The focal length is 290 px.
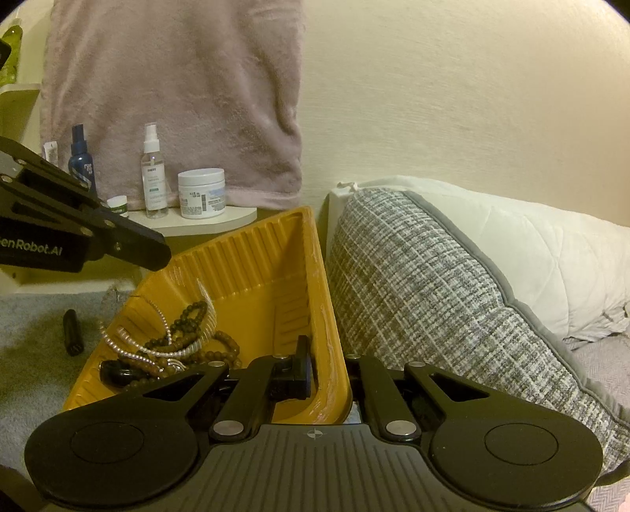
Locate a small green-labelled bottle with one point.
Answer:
(118,206)

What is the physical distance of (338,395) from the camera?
0.278 ft

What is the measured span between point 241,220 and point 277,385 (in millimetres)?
306

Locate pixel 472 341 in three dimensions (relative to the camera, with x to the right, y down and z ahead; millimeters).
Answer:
(105, 47, 170)

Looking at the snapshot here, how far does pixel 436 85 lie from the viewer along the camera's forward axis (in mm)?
411

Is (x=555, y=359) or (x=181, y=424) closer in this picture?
(x=181, y=424)

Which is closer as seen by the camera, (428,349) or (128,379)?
(128,379)

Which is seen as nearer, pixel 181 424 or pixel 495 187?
pixel 181 424

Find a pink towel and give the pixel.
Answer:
(177,91)

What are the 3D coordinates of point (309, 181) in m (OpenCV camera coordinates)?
(-0.006, -0.143, 0.458)

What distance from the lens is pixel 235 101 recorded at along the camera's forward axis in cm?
33.4

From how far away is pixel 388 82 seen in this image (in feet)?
1.317

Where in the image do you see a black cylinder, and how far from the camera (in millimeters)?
[72,333], 250 millimeters

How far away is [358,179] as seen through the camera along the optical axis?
47.1cm

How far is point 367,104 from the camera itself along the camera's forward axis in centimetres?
41.5

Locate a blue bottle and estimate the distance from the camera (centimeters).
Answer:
[80,157], 29.4 centimeters

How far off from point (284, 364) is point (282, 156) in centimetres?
34.7

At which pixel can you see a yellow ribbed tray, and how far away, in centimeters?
(276, 252), 32.3 centimeters

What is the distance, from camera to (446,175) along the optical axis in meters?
0.493

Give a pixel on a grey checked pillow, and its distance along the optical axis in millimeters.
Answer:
(432, 295), 207 millimeters

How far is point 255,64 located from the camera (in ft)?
1.043

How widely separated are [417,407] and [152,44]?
0.475 metres

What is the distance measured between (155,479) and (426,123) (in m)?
0.551
